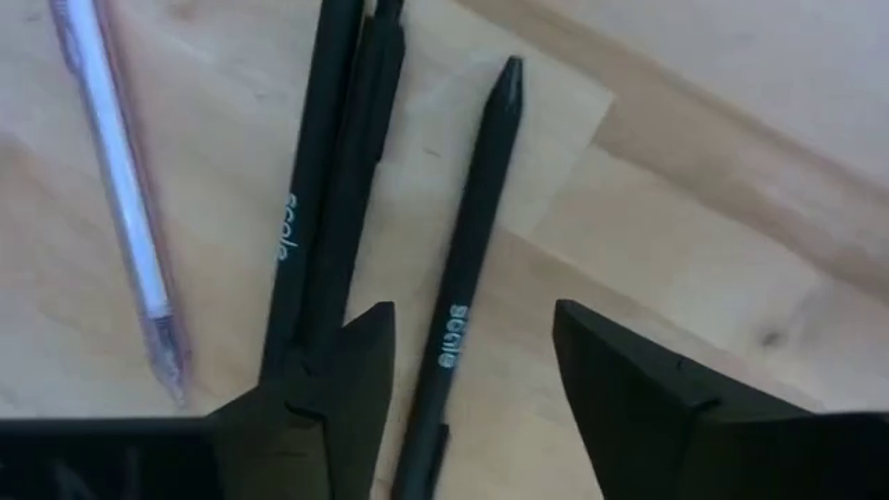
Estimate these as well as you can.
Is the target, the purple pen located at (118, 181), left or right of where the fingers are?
In this image, the purple pen located at (118, 181) sits on the gripper's left.
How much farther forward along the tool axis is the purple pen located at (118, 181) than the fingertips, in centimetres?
Projected onto the approach axis, the distance from the fingertips to the purple pen located at (118, 181) comes to 2.1 cm.
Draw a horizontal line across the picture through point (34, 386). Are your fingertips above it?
Yes.
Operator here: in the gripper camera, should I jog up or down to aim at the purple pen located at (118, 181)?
In the camera picture, the jaws need to travel toward the purple pen located at (118, 181) by going up.
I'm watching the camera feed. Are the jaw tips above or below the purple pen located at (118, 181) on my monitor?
The jaw tips appear below the purple pen located at (118, 181) in the camera image.
